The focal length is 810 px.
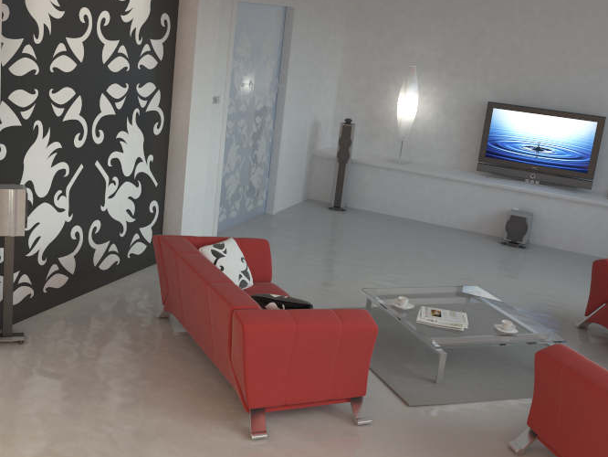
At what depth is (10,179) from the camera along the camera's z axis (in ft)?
18.1

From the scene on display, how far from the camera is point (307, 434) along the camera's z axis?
15.9 feet

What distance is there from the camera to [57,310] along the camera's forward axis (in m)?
6.21

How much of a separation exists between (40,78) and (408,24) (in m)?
6.18

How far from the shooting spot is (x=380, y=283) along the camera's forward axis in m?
7.80

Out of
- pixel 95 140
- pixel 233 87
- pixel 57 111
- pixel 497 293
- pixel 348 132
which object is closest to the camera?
pixel 57 111

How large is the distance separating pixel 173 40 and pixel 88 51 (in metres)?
1.23

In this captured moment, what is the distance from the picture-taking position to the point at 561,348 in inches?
190

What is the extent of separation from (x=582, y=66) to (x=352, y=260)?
391 centimetres

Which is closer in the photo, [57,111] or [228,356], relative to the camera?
[228,356]

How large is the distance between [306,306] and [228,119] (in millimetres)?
4044

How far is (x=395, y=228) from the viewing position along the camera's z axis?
992 cm

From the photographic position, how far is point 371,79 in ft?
35.9

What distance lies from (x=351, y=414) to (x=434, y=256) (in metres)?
4.02

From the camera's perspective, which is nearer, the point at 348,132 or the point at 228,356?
the point at 228,356

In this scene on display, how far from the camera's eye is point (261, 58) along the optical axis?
9.00 meters

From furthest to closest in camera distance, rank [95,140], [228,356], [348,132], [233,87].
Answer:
[348,132]
[233,87]
[95,140]
[228,356]

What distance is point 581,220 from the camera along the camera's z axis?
971 cm

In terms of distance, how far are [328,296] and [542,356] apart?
270 cm

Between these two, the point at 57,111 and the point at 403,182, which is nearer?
the point at 57,111

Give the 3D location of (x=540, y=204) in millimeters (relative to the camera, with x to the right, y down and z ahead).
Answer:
(2798, -289, 9848)

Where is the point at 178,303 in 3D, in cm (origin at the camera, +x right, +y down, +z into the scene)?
(-90, 54, 576)

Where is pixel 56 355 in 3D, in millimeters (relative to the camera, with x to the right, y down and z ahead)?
(-1698, 868, 5453)
